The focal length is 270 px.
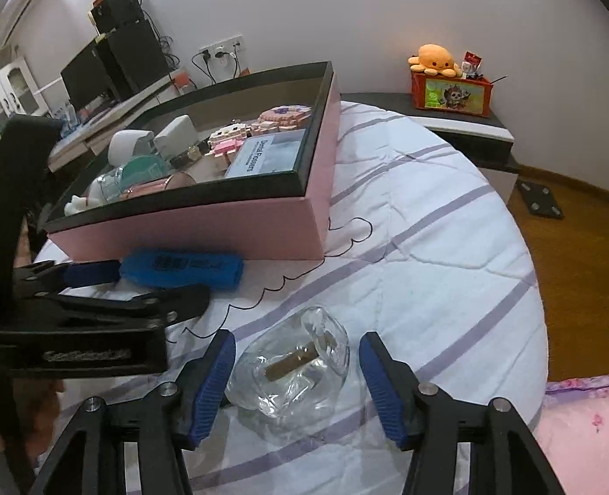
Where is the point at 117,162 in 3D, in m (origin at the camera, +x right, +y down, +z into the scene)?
(-0.226, -0.110, 0.262)

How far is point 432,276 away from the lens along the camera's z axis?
0.130 m

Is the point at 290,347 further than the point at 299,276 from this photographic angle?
No

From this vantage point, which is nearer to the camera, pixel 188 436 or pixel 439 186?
pixel 188 436

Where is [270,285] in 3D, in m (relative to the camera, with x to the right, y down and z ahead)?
(-0.018, 0.021, 0.147)

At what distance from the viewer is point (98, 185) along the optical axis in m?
0.206

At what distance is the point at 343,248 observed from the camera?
0.503ft

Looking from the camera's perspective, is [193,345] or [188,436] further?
[193,345]

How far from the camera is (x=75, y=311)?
0.246ft

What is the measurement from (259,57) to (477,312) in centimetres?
135.1

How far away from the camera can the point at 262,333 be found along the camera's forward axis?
0.128m

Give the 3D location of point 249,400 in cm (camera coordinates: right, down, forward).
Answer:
(-2.4, 6.7, 10.3)

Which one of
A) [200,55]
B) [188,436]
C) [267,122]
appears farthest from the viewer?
[200,55]

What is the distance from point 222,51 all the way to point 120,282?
1322mm

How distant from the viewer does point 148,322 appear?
0.296 ft

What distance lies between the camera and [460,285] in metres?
0.123

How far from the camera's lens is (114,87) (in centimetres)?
86.3

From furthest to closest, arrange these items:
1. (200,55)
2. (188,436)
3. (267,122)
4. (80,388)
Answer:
(200,55), (267,122), (80,388), (188,436)

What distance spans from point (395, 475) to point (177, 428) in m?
0.085

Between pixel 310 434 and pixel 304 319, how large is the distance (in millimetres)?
51

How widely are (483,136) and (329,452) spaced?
106.7 cm

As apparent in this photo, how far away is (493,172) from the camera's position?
2.778 feet

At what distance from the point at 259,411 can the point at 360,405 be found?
4.4cm
